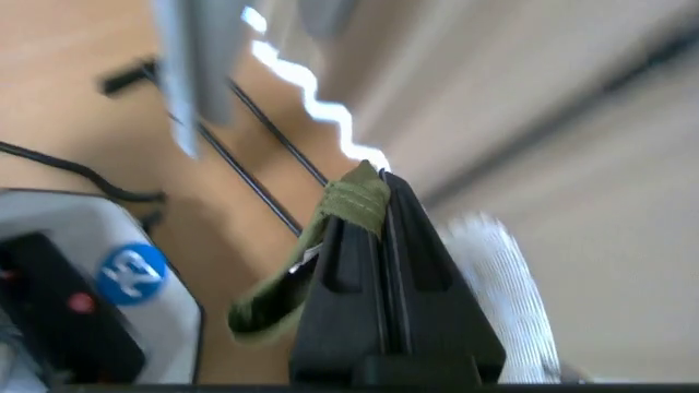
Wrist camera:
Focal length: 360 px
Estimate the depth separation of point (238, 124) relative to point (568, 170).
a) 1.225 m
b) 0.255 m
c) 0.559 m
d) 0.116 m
b
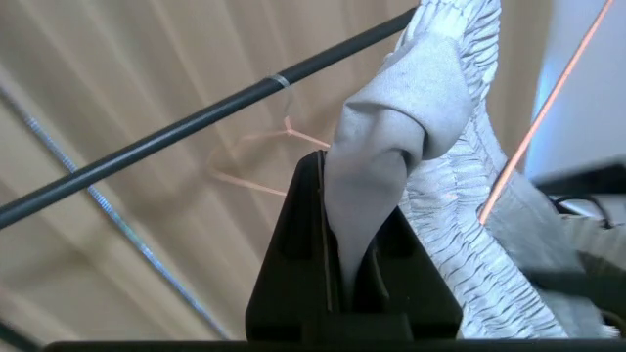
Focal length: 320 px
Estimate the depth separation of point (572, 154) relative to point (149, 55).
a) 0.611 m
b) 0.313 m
a
